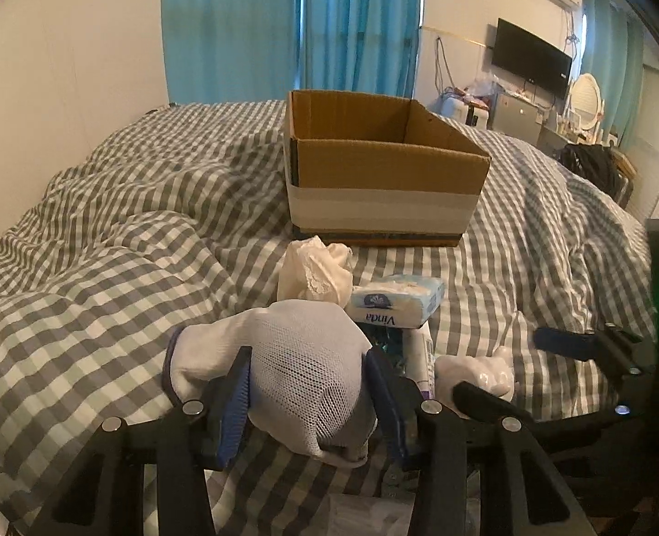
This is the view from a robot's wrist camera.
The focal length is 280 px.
1. Point (344, 337) is how far from the camera, in inches? Leave out the unit.
4
2. Depth estimate for point (500, 136), please. (Unit: inches) Leave out the unit.
21
3. Report the depth value at point (361, 167). (Unit: inches) Leave out the unit.
8
4. Tell me the distance from the viewpoint to point (449, 99). (Unit: inches) Leave out the unit.
62
5. If I'm looking through this camera, how far away is point (355, 445), in inches? Leave out the unit.
4
6. From the camera, how far is point (456, 174), in inches? Leave out the unit.
9
